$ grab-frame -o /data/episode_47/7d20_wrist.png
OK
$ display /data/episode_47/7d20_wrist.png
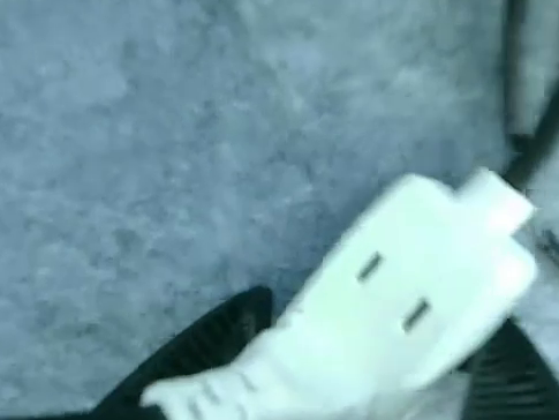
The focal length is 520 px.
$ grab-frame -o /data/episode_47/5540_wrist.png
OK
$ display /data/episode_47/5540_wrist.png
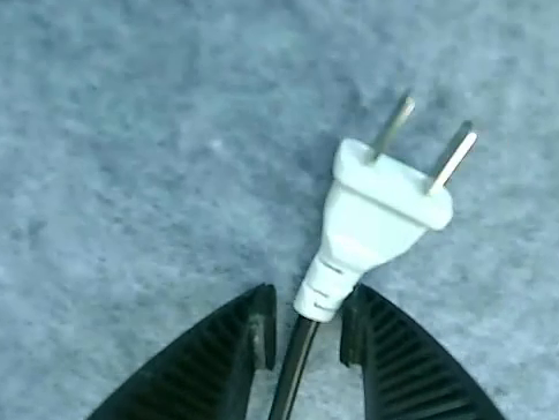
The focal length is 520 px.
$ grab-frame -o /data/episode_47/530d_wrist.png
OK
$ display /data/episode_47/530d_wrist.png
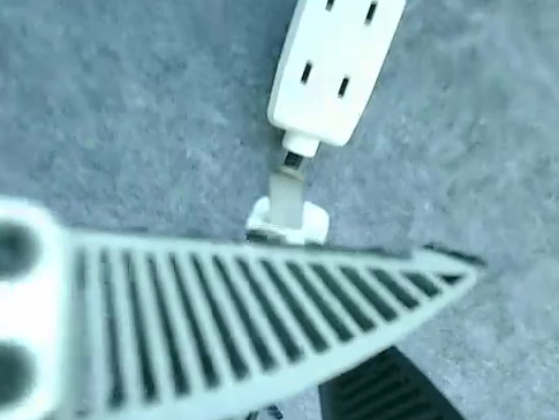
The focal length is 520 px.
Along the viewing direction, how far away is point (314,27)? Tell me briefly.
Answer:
It's about 14.6 cm away.
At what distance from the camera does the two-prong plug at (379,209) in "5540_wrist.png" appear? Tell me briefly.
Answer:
About 9.8 cm from the camera.
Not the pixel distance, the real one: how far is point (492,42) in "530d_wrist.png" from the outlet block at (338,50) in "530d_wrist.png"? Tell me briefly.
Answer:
About 5.5 cm, straight-line.
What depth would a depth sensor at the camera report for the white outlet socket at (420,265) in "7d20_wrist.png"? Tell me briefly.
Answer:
It's about 9.9 cm away.
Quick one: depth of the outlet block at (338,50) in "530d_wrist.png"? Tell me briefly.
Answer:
Maybe 14.8 cm.
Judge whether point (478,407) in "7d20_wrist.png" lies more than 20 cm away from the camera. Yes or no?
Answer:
No.
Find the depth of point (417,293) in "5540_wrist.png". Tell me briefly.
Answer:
Estimated at 11.7 cm.
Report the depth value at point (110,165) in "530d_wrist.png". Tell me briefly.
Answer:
Around 18.7 cm.
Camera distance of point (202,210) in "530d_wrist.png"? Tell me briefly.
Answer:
Roughly 19.2 cm.
